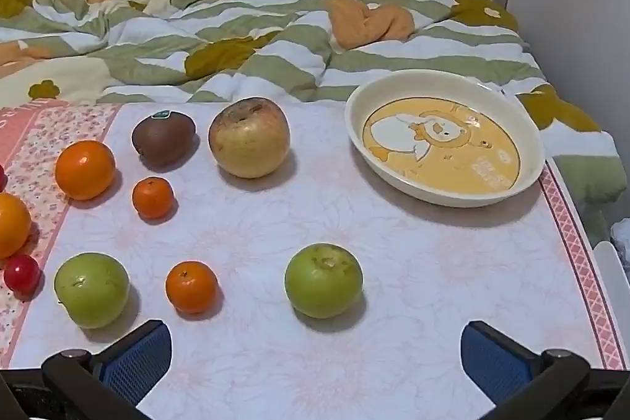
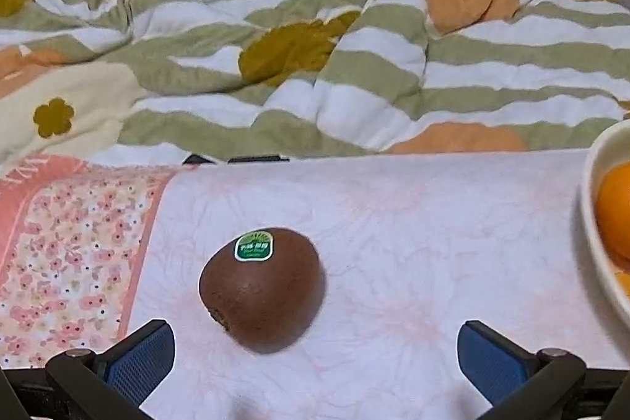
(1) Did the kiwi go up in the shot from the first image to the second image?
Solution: no
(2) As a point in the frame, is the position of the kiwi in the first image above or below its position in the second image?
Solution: above
